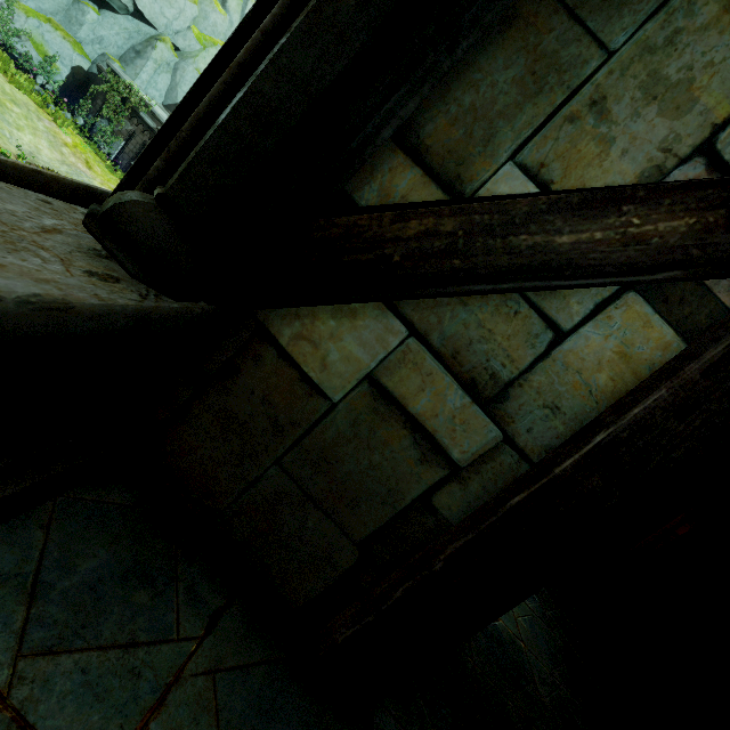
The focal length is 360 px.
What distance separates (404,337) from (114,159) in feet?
90.8

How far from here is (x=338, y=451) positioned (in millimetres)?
1557

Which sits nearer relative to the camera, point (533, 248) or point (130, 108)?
point (533, 248)

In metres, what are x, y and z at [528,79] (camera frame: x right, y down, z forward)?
(0.55, -0.97, 1.24)

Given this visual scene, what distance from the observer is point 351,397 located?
59.7 inches

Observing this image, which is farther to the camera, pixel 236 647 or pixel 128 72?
pixel 128 72

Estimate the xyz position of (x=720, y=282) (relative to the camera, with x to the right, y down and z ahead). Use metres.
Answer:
(1.23, -0.29, 1.27)

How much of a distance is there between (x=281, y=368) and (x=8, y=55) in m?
28.7

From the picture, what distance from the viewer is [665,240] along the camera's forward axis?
4.10 ft

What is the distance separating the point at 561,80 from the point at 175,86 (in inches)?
1220

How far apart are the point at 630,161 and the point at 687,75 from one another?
0.95 ft

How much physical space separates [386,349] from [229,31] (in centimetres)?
3422

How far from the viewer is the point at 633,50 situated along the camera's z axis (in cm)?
118

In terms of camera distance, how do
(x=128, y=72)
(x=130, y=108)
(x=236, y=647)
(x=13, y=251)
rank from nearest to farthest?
(x=13, y=251)
(x=236, y=647)
(x=130, y=108)
(x=128, y=72)

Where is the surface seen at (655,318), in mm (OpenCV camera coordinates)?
(1044, -166, 1312)

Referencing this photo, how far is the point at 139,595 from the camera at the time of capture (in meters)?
1.30

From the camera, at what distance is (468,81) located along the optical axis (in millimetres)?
1263

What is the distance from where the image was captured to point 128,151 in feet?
69.4

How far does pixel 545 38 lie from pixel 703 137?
61 cm

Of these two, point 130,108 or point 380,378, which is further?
point 130,108

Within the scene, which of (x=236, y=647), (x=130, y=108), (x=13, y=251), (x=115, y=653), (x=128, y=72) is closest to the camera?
(x=13, y=251)

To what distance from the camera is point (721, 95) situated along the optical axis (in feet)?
3.81

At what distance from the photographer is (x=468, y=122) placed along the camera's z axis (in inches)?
50.4
